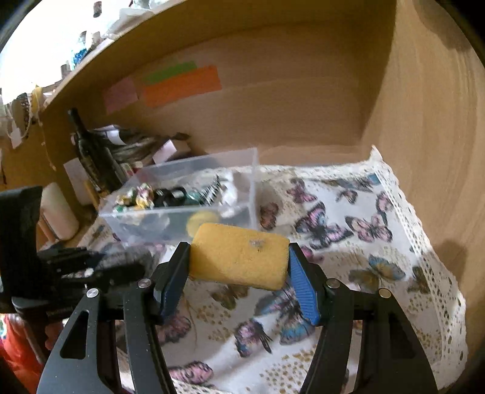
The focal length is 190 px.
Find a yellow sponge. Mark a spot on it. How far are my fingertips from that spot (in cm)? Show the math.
Where the fingertips would meet: pixel (239, 251), depth ≈ 12.9 cm
Yellow sponge: pixel (229, 255), depth ≈ 10.8 cm
Ahead = object depth - fingertip depth = 10.8 - 12.9 = -2.1 cm
Right of the fingertips ≈ -0.6 cm
Down from the fingertips ≈ -0.4 cm
Distance = √(ahead² + right² + down²) = √((-2.1)² + (-0.6)² + (-0.4)²) = 2.2 cm
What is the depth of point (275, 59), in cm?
31.0
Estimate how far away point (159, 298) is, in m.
0.07
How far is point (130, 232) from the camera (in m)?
0.27
